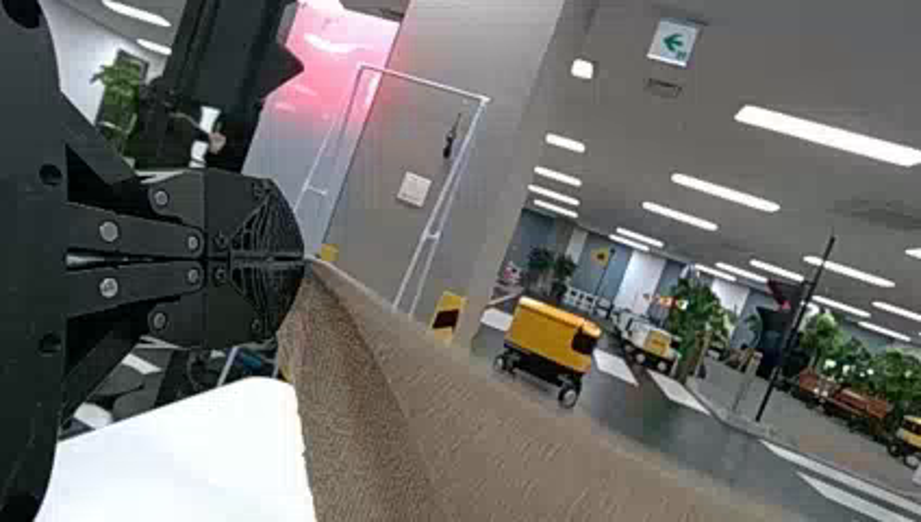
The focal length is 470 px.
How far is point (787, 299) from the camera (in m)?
5.807
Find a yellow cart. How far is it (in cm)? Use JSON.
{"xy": [550, 338], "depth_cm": 389.2}
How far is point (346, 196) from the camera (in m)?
2.155
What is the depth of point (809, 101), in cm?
309.4
